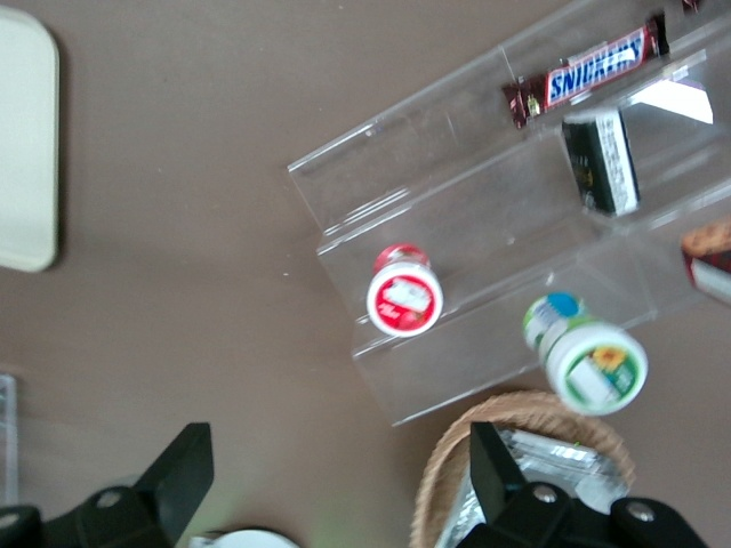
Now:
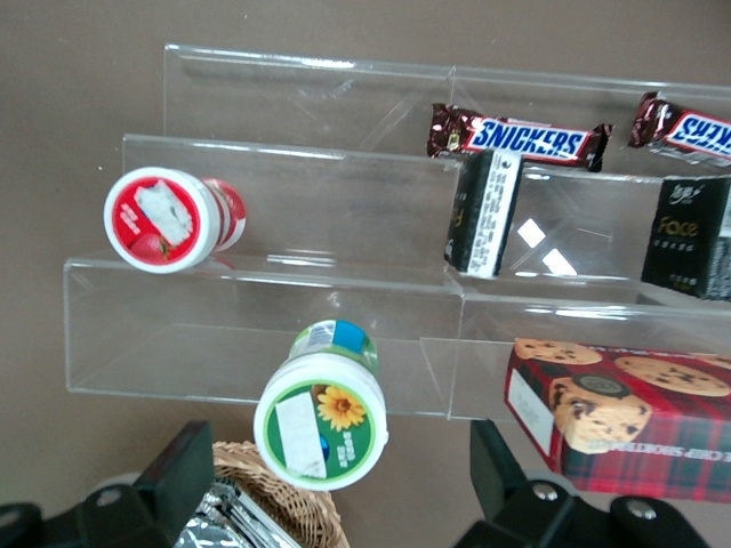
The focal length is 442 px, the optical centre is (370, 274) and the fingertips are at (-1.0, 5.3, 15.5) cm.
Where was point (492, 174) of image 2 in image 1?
[602, 138]
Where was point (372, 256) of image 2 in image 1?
[528, 231]
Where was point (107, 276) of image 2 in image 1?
[387, 350]
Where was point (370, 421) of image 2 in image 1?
[630, 355]
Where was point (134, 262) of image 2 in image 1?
[404, 334]
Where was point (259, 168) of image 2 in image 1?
[417, 219]
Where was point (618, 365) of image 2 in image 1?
out of view
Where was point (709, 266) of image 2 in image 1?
out of view
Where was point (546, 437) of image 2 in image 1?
out of view
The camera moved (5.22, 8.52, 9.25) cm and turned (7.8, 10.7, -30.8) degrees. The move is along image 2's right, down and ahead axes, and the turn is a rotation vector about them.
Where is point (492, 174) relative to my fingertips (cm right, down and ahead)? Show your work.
Same point in image 1: (602, 138)
Lens distortion: small
Without the rotation = (602, 138) rotated by (-7.8, -10.7, 30.8) degrees = (523, 310)
Shift in y = 310 - 174 = 136 px
Pixels from centre = 310 - 274 = 36 px
Depth = (focal length × move down - pixels from centre × move ahead) / shift = (442 × 8.52 - 36 × 9.25) / 136 = (3765.84 - 333) / 136 = 3432.84 / 136 = 25.2 cm
Right of the camera = (x - centre x) × depth / focal length = (492 - 370) × 25.2 / 442 = 7.0 cm
Down from the camera = (y - centre y) × depth / focal length = (174 - 274) × 25.2 / 442 = -5.7 cm
Offset = (right, down, depth) - fingertips = (7.0, -5.7, 25.2) - (-1.0, 5.3, 15.5) = (8.0, -11.0, 9.7) cm
Between the fingers? no
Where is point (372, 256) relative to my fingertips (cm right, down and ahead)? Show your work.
Same point in image 1: (528, 231)
Lens distortion: small
Without the rotation = (528, 231) rotated by (-7.8, -10.7, 30.8) degrees = (428, 352)
Shift in y = 352 - 256 = 96 px
Pixels from centre = 352 - 274 = 78 px
Depth = (focal length × move down - pixels from centre × move ahead) / shift = (442 × 8.52 - 78 × 9.25) / 96 = (3765.84 - 721.5) / 96 = 3044.34 / 96 = 31.7 cm
Right of the camera = (x - centre x) × depth / focal length = (372 - 370) × 31.7 / 442 = 0.1 cm
Down from the camera = (y - centre y) × depth / focal length = (256 - 274) × 31.7 / 442 = -1.3 cm
Offset = (right, down, depth) - fingertips = (0.1, -1.3, 31.7) - (-1.0, 5.3, 15.5) = (1.1, -6.6, 16.2) cm
Between the fingers? no
